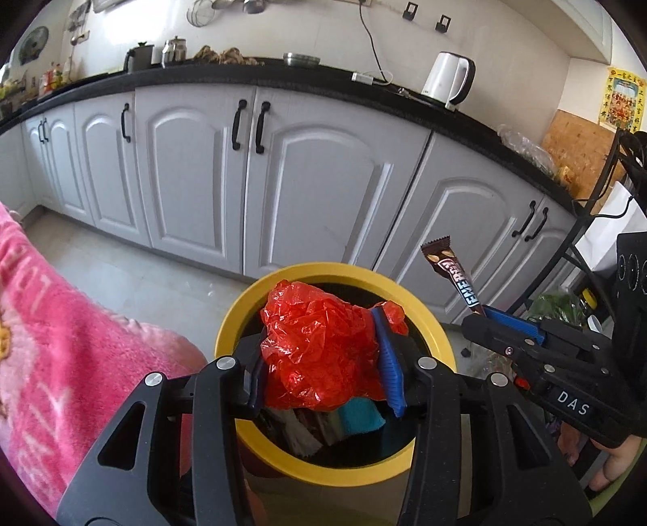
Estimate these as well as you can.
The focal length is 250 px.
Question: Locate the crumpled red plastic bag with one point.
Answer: (x=319, y=348)

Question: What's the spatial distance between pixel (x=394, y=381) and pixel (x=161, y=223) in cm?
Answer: The straight-line distance between pixel (x=394, y=381) and pixel (x=161, y=223) is 88.1 centimeters.

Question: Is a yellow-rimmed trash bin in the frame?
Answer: yes

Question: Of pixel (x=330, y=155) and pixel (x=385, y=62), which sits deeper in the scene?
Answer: When pixel (x=330, y=155) and pixel (x=385, y=62) are compared by camera distance, the farther is pixel (x=385, y=62).

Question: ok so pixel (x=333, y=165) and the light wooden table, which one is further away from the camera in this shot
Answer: I can't find the light wooden table in this picture.

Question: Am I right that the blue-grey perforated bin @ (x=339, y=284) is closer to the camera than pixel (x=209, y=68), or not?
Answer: This image doesn't seem to have a blue-grey perforated bin in it.

